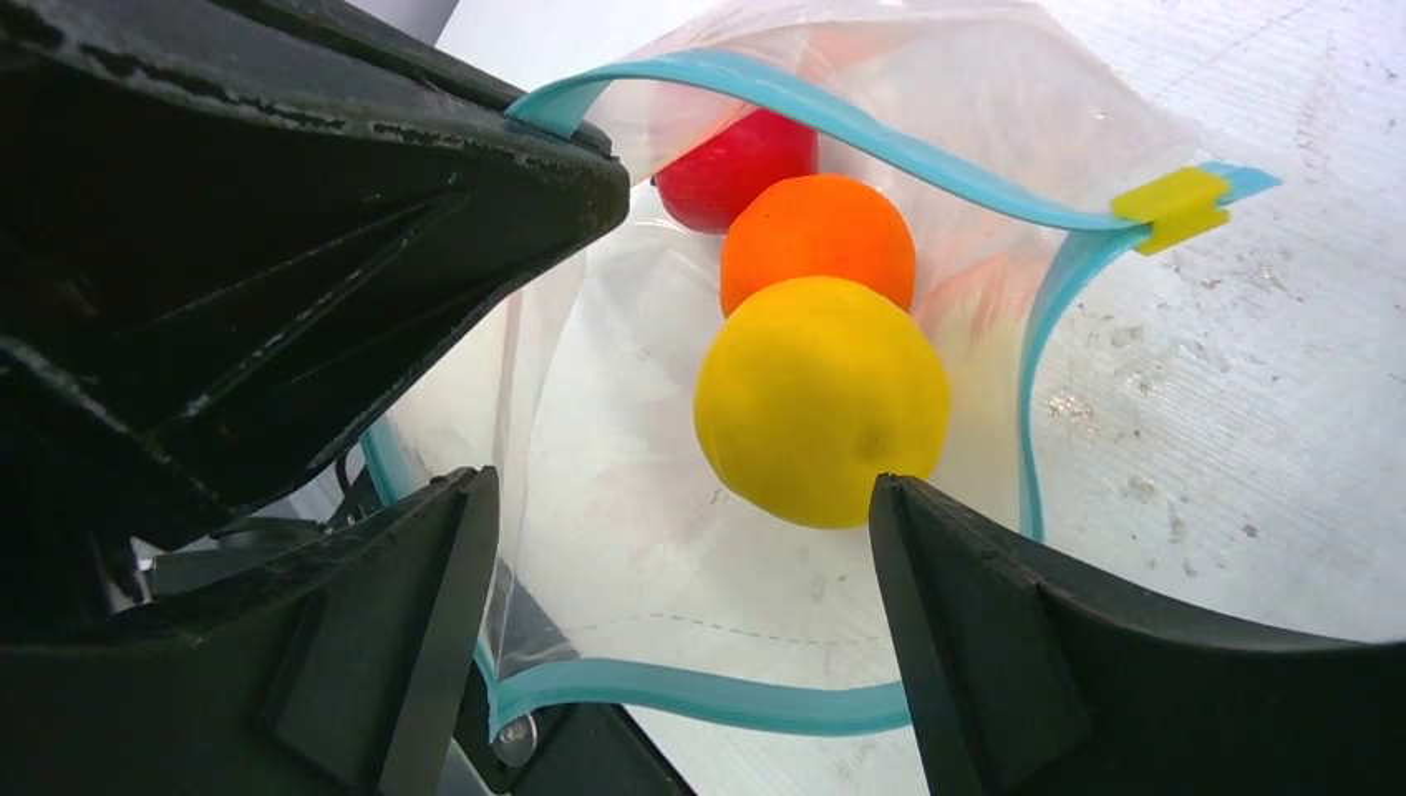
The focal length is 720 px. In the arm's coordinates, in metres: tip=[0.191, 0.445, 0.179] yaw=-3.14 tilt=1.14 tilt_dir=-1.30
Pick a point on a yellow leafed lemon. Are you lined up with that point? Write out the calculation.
Yellow leafed lemon: at (823, 398)
Going straight down, the gripper lands at: (803, 500)
Gap right in the picture ≈ 0.011 m
Gap up in the picture ≈ 0.026 m
Picture right, in the arm's axes = (cos(yaw), sin(yaw)) = (cos(-3.14), sin(-3.14)) = (-1.000, -0.002)
Picture up, in the arm's axes = (-sin(yaw), cos(yaw)) = (0.002, -1.000)
Move = gap right × picture right + gap up × picture up = 0.011 × (-1.000, -0.002) + 0.026 × (0.002, -1.000) = (-0.011, -0.026) m
New position = tip + move = (0.191, 0.445) + (-0.011, -0.026) = (0.180, 0.419) m
Distance to move = √((-0.011)² + (-0.026)²) = 0.028 m
Lined up (within 0.02 m)? 0.028 ≥ 0.02, so no
